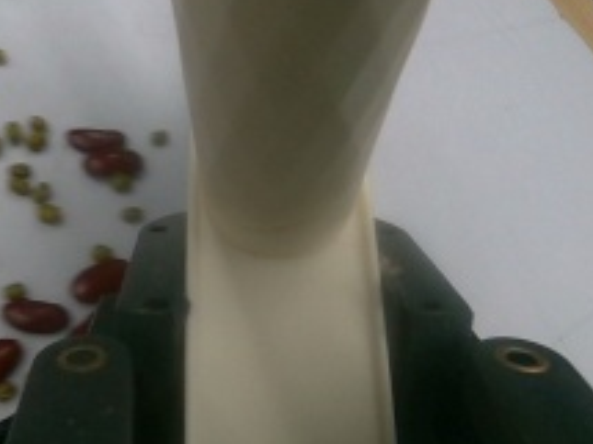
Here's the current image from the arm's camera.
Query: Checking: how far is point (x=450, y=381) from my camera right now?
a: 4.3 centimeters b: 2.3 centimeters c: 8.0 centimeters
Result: c
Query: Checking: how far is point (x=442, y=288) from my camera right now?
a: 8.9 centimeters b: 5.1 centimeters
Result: a
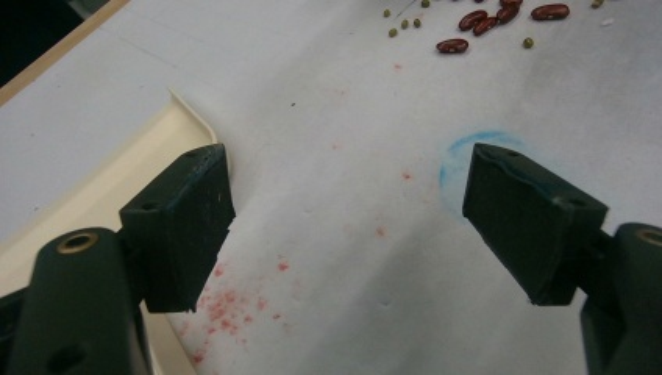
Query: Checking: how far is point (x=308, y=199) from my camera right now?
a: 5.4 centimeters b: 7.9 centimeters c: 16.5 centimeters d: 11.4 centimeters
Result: c
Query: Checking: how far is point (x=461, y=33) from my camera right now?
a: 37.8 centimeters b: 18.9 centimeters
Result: b
